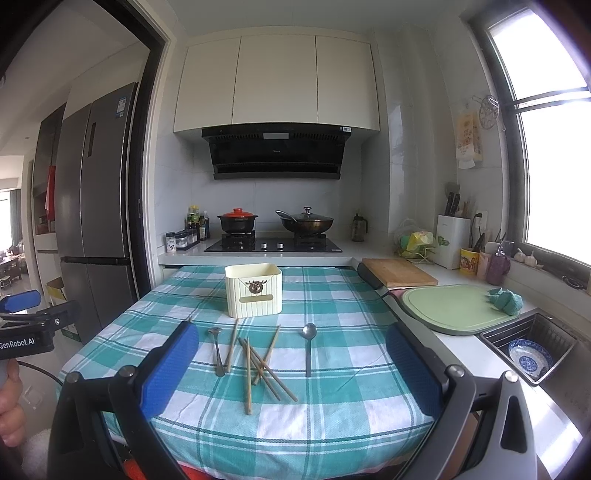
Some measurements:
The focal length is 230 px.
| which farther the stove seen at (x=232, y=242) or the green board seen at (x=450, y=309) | stove |
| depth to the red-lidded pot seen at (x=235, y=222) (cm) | 130.8 |
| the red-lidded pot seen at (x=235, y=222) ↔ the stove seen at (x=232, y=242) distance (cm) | 12.0 |
